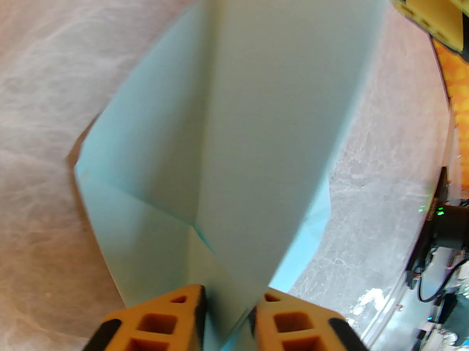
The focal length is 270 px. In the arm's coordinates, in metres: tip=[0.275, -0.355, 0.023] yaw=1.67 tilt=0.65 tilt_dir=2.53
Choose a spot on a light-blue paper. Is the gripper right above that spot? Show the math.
Light-blue paper: pixel (202, 168)
Where the gripper would land: (203, 281)
Error right in the image ≈ 0.005 m
Error up in the image ≈ 0.042 m
Image right, in the arm's axes = (cos(yaw), sin(yaw)) = (cos(1.67), sin(1.67)) = (-0.099, 0.995)
Image up, in the arm's axes = (-sin(yaw), cos(yaw)) = (-0.995, -0.099)
Move = error right * image right + error up * image up = 0.005 * (-0.099, 0.995) + 0.042 * (-0.995, -0.099) = (-0.042, 0.001) m
Target = tip + move = (0.275, -0.355) + (-0.042, 0.001) = (0.233, -0.354) m
Length of the move = sqrt((-0.042)^2 + 0.001^2) = 0.042 m
Lined up (within 0.02 m)? 0.042 >= 0.02, so no
